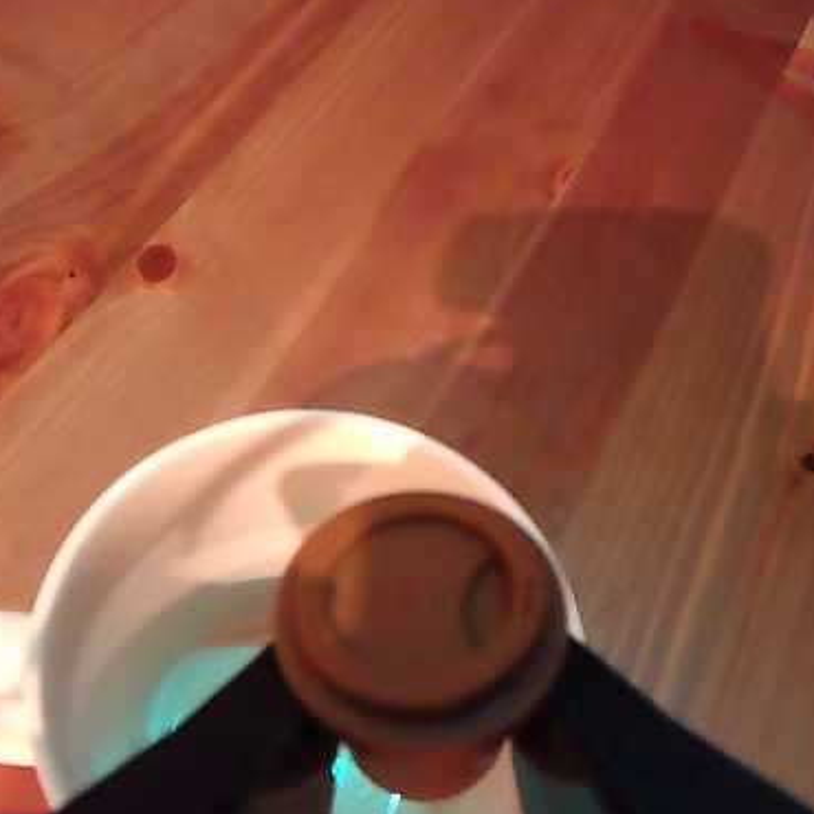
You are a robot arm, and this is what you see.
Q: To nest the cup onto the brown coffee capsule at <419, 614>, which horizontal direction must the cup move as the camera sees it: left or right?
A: right
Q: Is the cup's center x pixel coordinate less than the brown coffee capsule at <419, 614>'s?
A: yes
